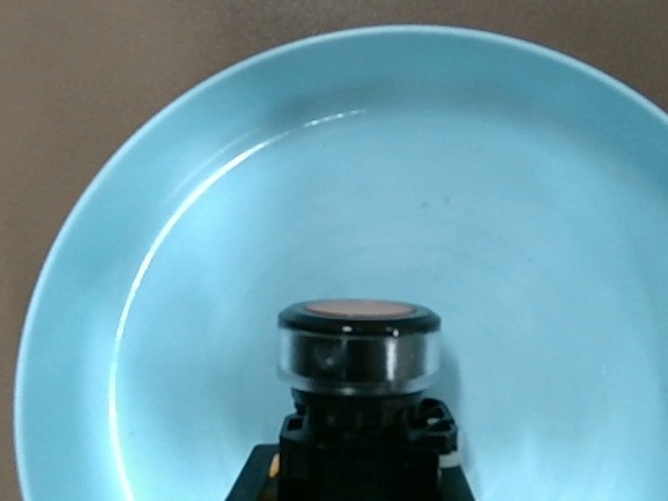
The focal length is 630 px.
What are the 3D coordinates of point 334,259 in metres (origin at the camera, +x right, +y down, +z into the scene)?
(0.000, 0.002, 0.159)

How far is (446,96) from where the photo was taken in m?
0.151

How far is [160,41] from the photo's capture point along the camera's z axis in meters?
0.171

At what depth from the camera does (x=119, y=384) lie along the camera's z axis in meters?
0.166

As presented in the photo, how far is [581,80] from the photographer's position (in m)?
0.141

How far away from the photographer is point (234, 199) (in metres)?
0.161

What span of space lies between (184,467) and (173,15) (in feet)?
0.386

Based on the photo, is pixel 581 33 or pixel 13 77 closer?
pixel 581 33

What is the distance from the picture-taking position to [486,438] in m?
0.155

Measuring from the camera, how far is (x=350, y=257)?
0.521 ft

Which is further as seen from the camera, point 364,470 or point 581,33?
point 581,33

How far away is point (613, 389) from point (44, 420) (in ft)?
0.466

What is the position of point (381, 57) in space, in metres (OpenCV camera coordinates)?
(0.011, -0.045, 0.148)

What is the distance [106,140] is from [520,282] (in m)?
0.115

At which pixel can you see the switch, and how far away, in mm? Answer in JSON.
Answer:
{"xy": [358, 391], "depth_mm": 123}

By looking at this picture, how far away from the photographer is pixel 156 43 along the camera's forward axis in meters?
0.171

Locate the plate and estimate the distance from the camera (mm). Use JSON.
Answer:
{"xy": [602, 243], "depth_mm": 149}

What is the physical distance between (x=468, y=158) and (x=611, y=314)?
0.172 ft

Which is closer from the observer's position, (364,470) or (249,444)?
(364,470)
